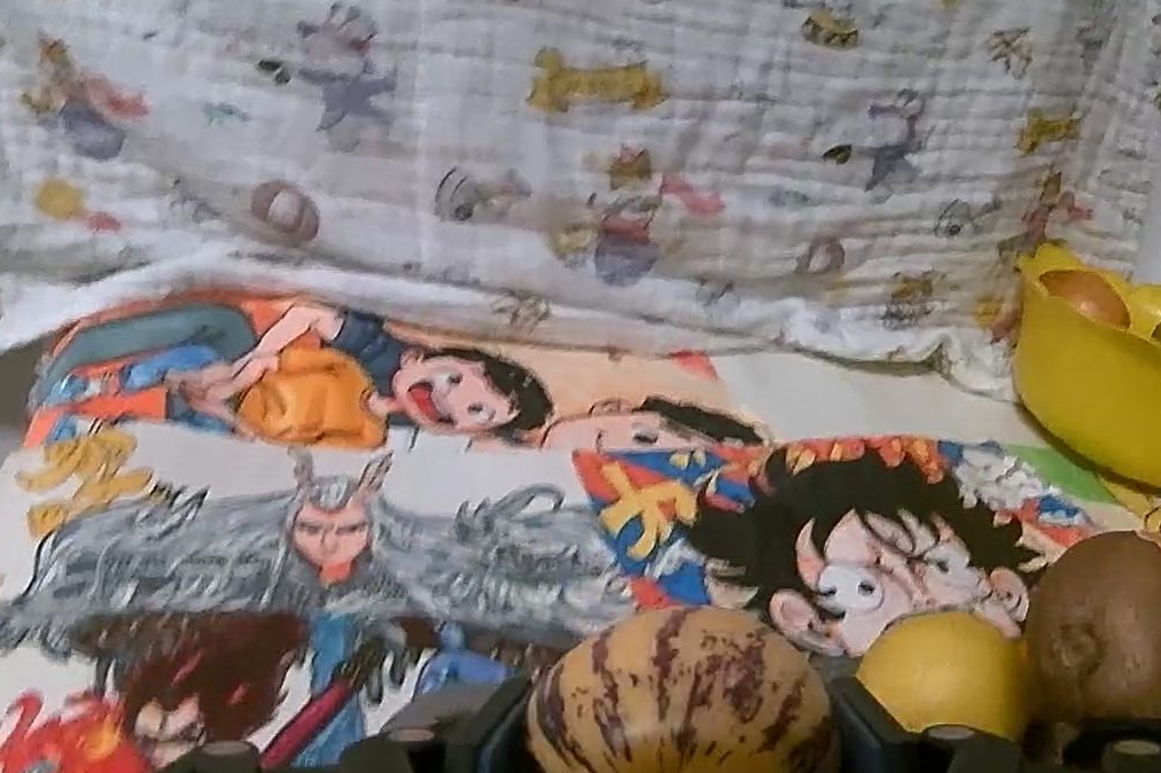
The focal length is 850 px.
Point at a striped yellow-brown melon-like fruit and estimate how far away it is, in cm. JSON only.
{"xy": [682, 738], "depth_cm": 11.5}
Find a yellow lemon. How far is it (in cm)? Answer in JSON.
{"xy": [943, 665], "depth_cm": 24.8}
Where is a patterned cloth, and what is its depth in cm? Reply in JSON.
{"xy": [662, 18], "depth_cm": 38.1}
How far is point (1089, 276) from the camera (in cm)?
48.9
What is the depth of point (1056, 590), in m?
0.187
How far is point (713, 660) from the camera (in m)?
0.122
